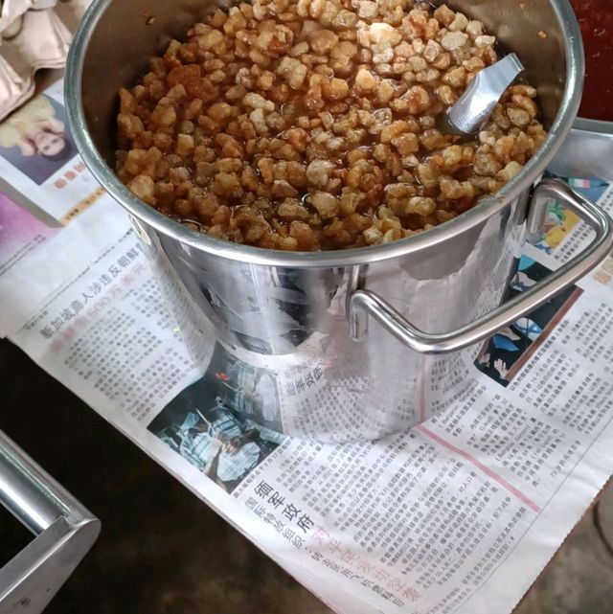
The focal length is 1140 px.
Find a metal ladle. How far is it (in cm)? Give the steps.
Position in the image: (481, 97)
Edges: (449, 132), (516, 56)
Span in pixels = sqrt((516 - 449)**2 + (132 - 56)**2) = 101 px
Physical span ~ 5.5 cm
Distance from the camera = focal length * physical span / span in pixels = 1140 * 5.5 / 101 = 62.1 cm
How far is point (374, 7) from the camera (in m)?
0.67
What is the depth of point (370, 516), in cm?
65.4
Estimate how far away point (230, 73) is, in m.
0.67
